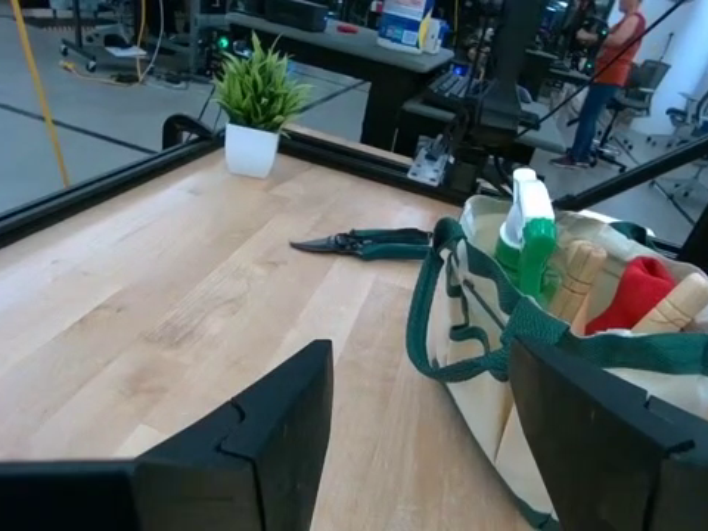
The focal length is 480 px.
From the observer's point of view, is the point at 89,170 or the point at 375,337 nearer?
the point at 375,337

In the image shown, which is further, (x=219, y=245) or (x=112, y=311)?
(x=219, y=245)

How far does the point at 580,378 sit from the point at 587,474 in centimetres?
1.5

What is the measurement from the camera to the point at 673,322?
9.43 inches

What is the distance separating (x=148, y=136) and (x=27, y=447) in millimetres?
3251

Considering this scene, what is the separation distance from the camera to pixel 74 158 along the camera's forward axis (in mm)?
2645

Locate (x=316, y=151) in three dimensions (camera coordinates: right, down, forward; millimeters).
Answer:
(-59, -182, 768)

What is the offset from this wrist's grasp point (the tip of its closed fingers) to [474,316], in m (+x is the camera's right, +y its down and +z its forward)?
(0.057, 0.010, 0.174)

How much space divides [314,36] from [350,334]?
2.841 feet

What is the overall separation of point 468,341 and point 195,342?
7.97 inches

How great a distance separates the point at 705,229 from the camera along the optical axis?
658 millimetres

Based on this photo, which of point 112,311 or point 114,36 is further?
point 114,36

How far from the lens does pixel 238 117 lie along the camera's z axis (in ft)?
2.02

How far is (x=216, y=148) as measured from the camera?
2.326ft

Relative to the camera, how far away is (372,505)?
0.896 feet

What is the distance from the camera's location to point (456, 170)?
736mm

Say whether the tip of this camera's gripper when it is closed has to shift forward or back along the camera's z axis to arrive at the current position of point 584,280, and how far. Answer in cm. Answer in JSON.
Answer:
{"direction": "forward", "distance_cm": 19.0}

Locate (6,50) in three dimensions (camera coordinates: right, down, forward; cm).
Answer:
(-290.0, -179.4, 410.3)

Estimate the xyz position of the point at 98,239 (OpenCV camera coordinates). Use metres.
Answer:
(-0.238, -0.024, 0.454)

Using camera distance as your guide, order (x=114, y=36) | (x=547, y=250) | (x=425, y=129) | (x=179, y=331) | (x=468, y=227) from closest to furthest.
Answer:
(x=547, y=250)
(x=468, y=227)
(x=179, y=331)
(x=425, y=129)
(x=114, y=36)

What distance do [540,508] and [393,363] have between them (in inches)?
5.86

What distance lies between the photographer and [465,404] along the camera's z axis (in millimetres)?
316

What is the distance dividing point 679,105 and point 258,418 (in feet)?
18.13

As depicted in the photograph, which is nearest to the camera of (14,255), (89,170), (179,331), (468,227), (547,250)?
(547,250)

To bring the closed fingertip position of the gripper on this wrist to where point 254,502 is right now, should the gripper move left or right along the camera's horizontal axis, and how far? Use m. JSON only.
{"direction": "left", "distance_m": 0.027}

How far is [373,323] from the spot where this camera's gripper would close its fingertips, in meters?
0.32

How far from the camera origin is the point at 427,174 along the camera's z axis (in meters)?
0.76
